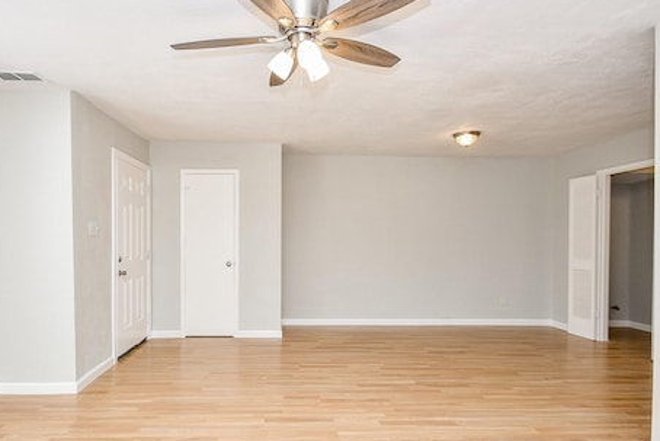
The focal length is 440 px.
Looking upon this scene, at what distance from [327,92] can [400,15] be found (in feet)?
4.22

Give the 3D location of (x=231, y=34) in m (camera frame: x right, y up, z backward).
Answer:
(-0.56, 1.05, -2.50)

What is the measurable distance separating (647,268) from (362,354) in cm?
462

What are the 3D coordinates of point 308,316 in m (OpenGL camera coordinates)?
(-0.32, -1.38, -6.23)

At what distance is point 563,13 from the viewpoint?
2.40 metres

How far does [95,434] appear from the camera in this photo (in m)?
2.69

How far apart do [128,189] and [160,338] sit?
189 centimetres

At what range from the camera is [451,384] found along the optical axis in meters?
3.81

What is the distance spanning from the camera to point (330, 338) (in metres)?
5.48

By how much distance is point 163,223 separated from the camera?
535cm

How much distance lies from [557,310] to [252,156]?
189 inches

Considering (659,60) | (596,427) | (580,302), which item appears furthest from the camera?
(580,302)

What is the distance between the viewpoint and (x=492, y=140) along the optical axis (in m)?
5.39

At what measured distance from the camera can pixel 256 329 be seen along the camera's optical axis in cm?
539

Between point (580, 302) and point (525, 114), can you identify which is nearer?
point (525, 114)

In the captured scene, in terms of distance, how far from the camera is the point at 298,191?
20.5ft

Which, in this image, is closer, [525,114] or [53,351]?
[53,351]

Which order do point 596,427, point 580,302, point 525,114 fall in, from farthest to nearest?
1. point 580,302
2. point 525,114
3. point 596,427

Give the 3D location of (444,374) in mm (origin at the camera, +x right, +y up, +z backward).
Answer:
(1046, -1432, -4092)

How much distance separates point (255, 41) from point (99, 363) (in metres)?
3.31

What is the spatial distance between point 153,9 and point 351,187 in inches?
170

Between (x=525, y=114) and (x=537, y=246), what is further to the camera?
(x=537, y=246)

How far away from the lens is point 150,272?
5264 millimetres
